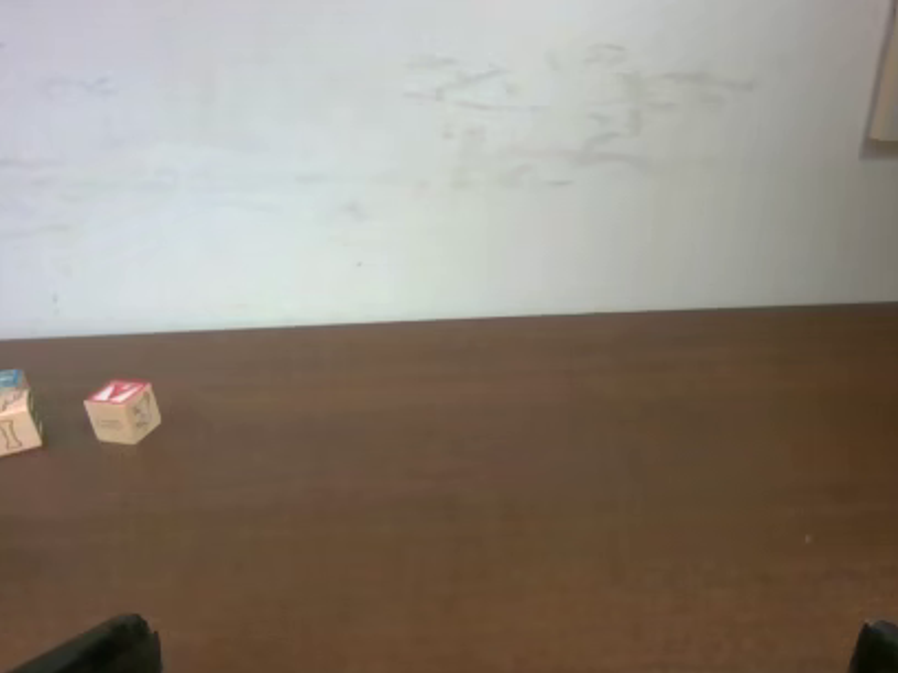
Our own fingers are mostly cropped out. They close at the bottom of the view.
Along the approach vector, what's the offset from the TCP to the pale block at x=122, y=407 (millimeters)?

341 mm

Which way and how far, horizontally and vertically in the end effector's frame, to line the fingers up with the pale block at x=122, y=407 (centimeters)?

left 24.7 cm, then down 12.8 cm

